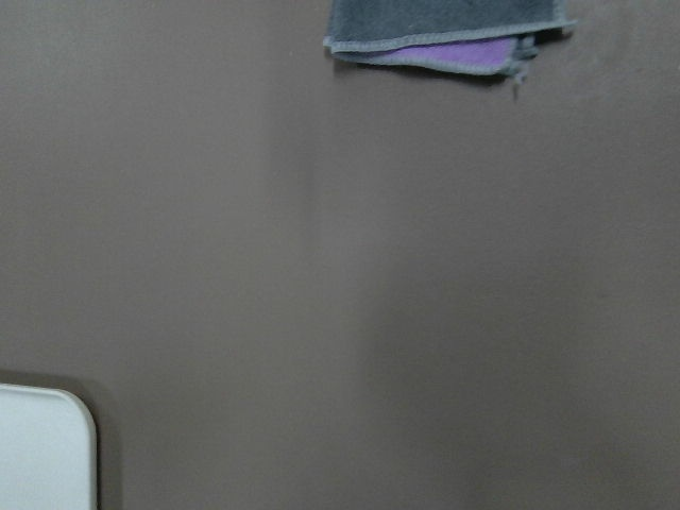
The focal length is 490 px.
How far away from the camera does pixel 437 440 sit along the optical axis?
0.972 feet

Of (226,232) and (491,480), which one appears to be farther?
(226,232)

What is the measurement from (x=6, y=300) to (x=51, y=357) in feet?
0.216

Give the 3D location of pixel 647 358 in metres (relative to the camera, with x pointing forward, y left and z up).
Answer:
(0.261, -0.163, -0.056)

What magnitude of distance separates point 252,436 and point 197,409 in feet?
0.151

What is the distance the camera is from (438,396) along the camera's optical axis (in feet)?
0.971

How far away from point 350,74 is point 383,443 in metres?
0.233

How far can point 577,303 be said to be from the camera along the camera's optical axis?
0.272 m

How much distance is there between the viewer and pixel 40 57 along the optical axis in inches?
15.45

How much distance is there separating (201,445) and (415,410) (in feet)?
0.517

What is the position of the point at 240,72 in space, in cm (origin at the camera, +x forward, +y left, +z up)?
(33.6, 6.9, 12.4)

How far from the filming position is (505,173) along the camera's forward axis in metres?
0.283

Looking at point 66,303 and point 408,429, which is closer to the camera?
point 408,429

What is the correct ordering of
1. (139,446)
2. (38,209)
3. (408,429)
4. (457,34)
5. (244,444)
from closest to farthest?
(457,34) → (408,429) → (244,444) → (139,446) → (38,209)

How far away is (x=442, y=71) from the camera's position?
0.294 metres

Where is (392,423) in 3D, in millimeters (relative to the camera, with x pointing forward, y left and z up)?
(305, -32, -105)

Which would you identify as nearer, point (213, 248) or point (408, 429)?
point (408, 429)

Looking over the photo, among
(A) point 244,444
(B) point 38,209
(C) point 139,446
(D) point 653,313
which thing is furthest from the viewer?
(B) point 38,209

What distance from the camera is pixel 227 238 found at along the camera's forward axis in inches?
13.39

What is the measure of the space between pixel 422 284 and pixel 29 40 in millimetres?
370

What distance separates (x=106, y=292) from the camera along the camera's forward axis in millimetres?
373

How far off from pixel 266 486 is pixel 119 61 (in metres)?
0.325

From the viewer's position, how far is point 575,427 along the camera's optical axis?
0.894 ft
